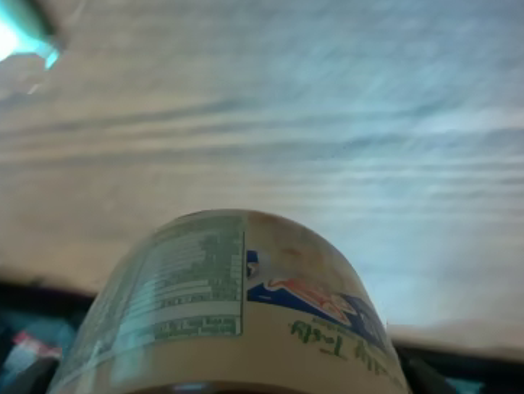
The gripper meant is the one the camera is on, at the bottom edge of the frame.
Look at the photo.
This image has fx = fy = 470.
- hand-cam up/down offset from the gripper's centerline to the green-lidded jar at 229,375: 2.3 centimetres up
